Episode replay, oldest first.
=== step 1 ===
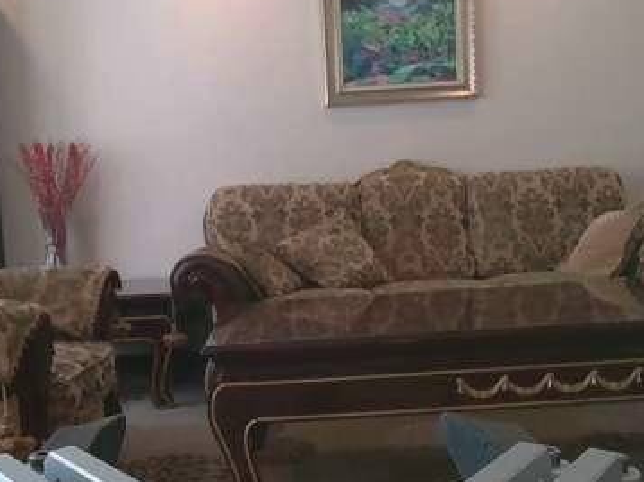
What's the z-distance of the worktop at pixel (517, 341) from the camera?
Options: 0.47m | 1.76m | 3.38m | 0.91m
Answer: 1.76m
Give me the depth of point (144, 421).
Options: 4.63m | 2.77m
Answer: 2.77m
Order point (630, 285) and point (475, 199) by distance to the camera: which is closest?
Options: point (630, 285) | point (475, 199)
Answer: point (630, 285)
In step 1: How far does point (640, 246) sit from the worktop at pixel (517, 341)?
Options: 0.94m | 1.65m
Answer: 1.65m
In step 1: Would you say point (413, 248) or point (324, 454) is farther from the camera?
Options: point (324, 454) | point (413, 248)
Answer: point (413, 248)
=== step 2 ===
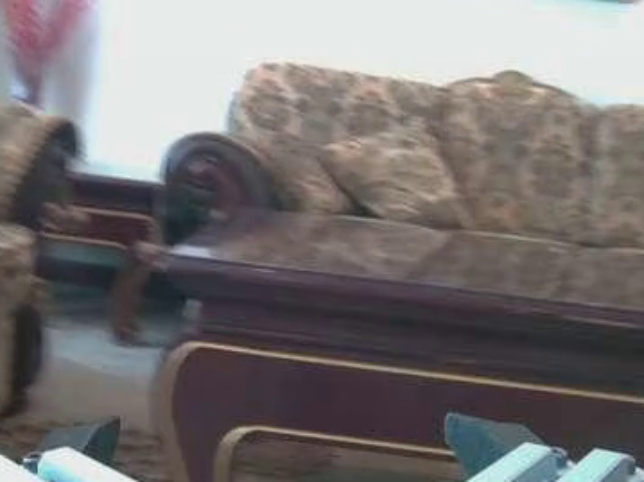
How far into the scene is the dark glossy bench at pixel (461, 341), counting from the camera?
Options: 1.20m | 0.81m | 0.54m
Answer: 0.81m
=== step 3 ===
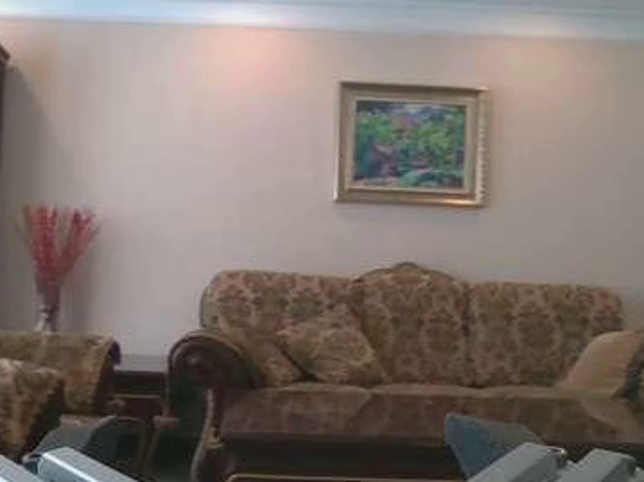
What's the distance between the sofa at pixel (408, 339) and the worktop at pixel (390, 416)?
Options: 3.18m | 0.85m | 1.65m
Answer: 1.65m
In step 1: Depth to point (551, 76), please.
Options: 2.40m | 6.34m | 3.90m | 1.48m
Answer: 3.90m
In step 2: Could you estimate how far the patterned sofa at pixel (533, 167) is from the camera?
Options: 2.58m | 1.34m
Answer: 2.58m
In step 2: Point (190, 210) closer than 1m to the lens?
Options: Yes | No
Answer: No
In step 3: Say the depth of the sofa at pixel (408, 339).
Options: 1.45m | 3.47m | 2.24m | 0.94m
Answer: 3.47m
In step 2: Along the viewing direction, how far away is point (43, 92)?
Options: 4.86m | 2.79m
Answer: 2.79m
